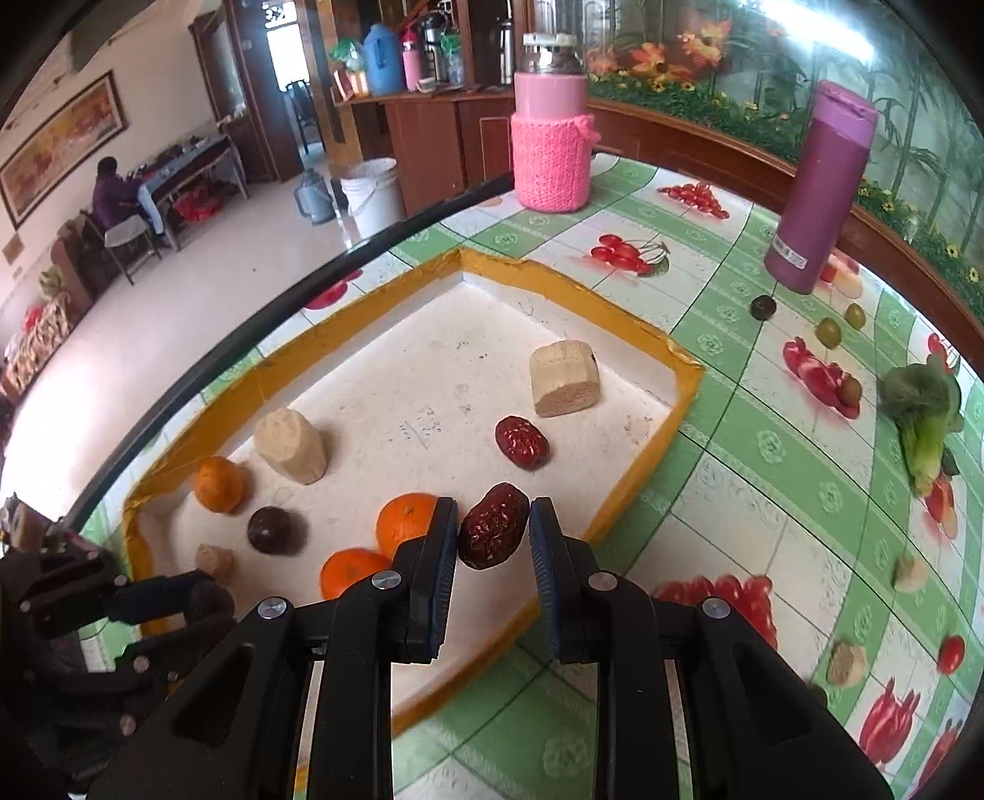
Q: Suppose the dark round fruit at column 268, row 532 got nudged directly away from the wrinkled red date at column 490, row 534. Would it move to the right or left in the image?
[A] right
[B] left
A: [B] left
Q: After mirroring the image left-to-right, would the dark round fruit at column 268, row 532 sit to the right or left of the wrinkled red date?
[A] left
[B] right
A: [B] right
